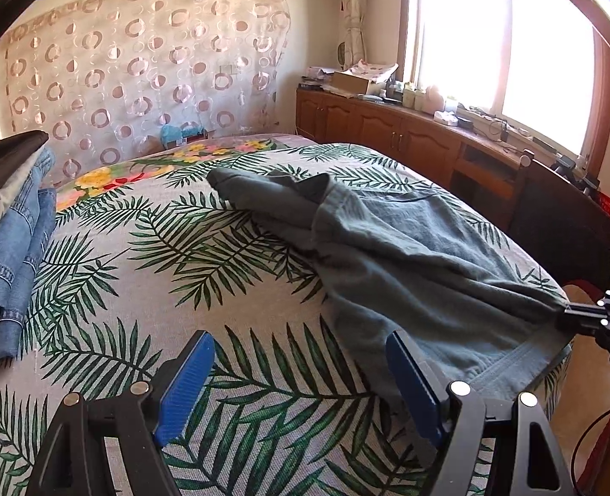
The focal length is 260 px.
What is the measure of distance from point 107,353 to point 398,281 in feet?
0.646

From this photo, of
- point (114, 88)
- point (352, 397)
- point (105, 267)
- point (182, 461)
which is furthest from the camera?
point (114, 88)

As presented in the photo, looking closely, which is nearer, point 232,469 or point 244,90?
point 232,469

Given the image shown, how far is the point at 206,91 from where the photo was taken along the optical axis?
1.564 m

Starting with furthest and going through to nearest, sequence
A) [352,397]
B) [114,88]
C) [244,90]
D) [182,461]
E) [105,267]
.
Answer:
[244,90], [114,88], [105,267], [352,397], [182,461]

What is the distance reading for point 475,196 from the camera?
1.117m

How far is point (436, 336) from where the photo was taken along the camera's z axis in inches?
5.81

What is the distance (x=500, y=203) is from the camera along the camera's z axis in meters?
0.964

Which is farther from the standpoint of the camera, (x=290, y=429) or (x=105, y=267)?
(x=105, y=267)

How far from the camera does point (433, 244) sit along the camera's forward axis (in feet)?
0.742

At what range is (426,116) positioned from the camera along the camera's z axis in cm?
122.8

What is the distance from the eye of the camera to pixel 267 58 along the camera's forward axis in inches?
63.42

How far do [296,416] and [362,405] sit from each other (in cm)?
3.4

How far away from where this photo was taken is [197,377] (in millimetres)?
88

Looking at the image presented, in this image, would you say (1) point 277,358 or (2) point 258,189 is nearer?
(1) point 277,358

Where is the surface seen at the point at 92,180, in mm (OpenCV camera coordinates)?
(-917, -317, 854)

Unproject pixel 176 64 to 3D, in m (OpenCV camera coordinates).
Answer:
(-0.850, -1.272, 1.332)

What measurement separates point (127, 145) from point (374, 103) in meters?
1.642

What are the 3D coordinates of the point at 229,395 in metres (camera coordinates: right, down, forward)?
(-0.039, 0.075, 0.117)

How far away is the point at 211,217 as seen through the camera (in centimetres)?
24.1

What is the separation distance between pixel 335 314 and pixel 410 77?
1970 millimetres

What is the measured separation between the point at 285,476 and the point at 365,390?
0.062 m

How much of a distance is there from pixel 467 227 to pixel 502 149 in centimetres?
113.3
